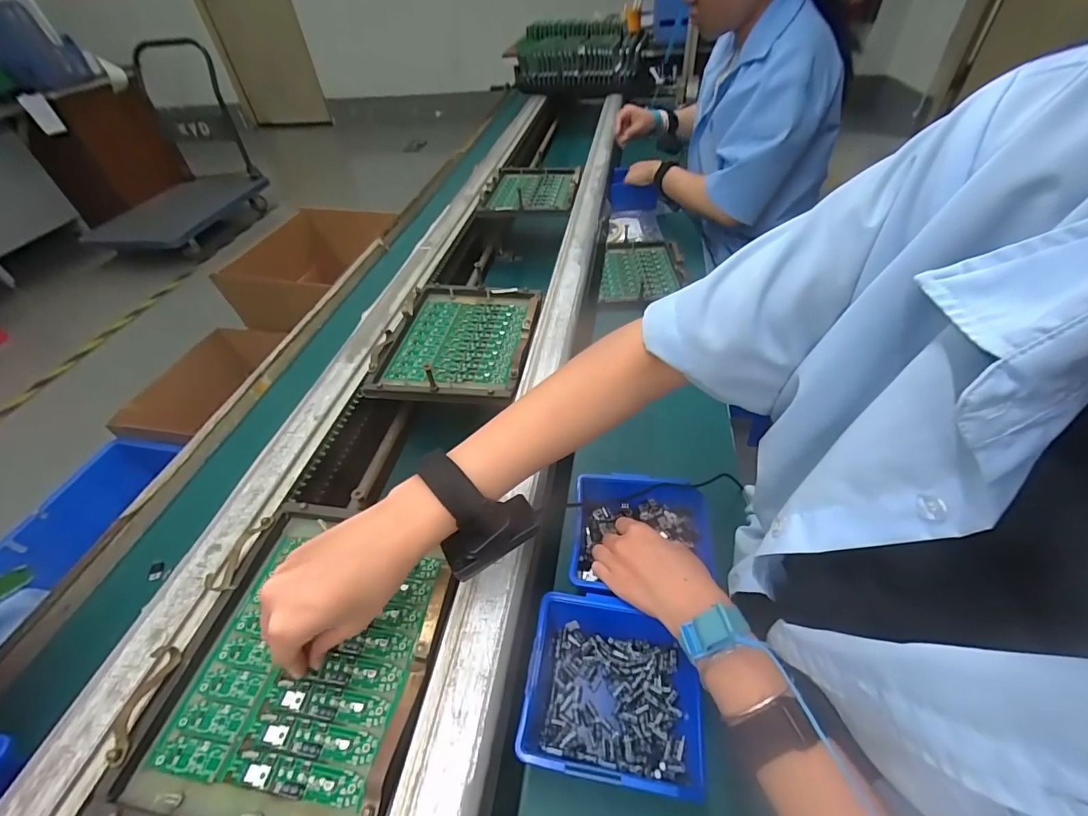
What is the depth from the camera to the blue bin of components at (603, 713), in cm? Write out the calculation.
Edges: (608, 596), (608, 784)
True span across the line of sight ≈ 15.2 cm
Apparent span = 784 - 596 = 188 px
Focal length ≈ 460 px
Depth = focal length * true span / apparent span = 460 * 15.2 / 188 = 37.2 cm
